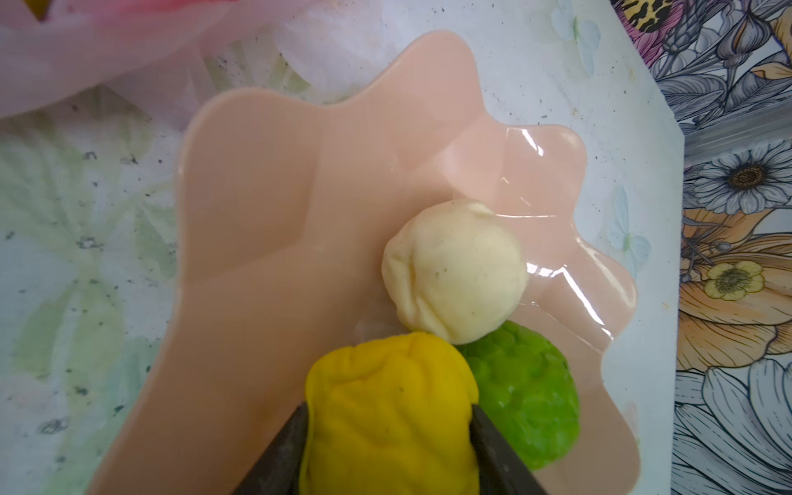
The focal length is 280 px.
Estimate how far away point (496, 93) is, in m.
0.24
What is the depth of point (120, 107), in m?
0.11
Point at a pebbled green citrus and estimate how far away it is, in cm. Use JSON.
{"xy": [518, 365], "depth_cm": 12.2}
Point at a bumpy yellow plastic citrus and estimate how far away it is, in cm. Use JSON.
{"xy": [392, 392], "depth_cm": 7.9}
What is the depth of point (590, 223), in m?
0.30
